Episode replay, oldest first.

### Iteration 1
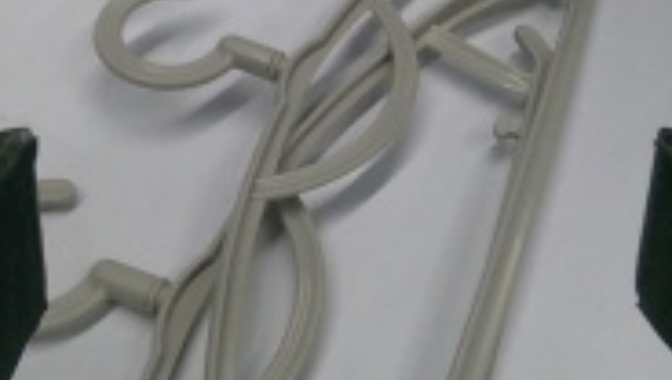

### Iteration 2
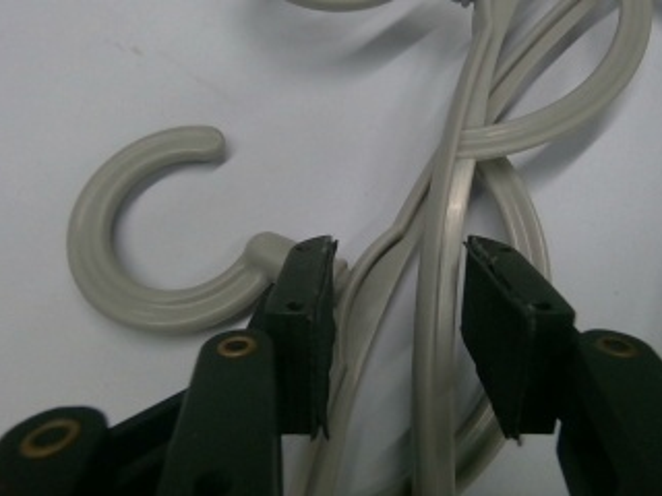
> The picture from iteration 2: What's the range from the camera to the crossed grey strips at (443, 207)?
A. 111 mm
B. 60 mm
A
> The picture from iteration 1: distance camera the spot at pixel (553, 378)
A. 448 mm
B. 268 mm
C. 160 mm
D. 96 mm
B
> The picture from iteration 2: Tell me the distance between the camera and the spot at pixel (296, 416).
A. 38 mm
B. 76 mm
B
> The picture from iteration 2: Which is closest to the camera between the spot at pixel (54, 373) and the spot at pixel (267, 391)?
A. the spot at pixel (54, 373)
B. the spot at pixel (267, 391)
B
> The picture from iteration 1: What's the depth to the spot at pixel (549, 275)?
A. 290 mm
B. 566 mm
A
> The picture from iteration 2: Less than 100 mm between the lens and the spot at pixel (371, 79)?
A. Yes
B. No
B
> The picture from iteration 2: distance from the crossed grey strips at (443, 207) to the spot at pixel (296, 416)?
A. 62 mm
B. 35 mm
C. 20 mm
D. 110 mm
A
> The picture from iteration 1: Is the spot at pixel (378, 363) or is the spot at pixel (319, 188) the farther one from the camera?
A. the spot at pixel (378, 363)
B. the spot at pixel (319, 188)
B
